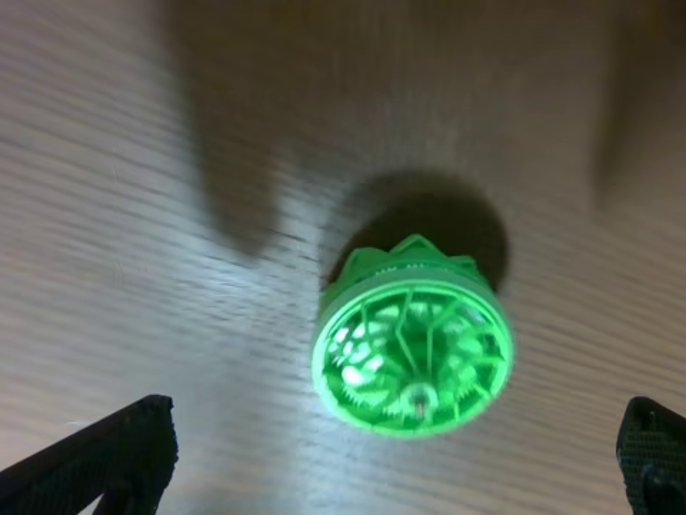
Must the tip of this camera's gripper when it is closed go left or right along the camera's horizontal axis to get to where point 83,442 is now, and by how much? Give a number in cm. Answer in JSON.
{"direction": "left", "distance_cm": 5.0}

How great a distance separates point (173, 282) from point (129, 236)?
0.016 meters

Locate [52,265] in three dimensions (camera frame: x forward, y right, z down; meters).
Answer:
(0.132, -0.077, 0.002)

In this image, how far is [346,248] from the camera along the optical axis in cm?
12.7

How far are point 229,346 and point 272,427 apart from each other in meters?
0.036

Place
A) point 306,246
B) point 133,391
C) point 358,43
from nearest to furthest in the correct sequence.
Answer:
point 358,43, point 306,246, point 133,391

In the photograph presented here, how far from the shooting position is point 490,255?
0.126 m

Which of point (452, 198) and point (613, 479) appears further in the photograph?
point (613, 479)

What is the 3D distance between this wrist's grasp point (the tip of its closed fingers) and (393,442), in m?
0.075

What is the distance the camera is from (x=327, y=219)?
0.123 metres

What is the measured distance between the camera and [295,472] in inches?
6.73

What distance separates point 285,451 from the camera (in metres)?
0.166

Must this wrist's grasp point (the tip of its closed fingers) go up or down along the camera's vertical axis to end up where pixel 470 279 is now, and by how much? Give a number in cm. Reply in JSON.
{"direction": "up", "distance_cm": 2.9}

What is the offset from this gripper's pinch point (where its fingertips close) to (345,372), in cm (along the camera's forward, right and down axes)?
(2.0, -0.8, -0.5)

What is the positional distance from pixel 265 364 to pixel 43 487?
8.1cm

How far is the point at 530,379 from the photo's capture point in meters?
0.148

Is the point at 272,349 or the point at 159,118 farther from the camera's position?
the point at 272,349

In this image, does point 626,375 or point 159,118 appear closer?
point 159,118

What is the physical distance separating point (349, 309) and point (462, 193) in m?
0.042

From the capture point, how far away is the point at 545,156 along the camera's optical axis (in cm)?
11.2

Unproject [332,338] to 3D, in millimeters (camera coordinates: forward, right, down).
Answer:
(111, -2, 19)

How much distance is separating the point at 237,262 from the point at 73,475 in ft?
0.216

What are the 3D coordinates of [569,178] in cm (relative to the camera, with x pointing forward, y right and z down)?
(11.5, 5.9, -2.1)

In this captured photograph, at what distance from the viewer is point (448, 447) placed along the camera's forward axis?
0.163 meters

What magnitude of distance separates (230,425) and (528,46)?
0.143 meters

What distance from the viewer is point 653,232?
0.121 m

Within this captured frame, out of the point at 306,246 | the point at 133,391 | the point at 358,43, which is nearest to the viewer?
the point at 358,43
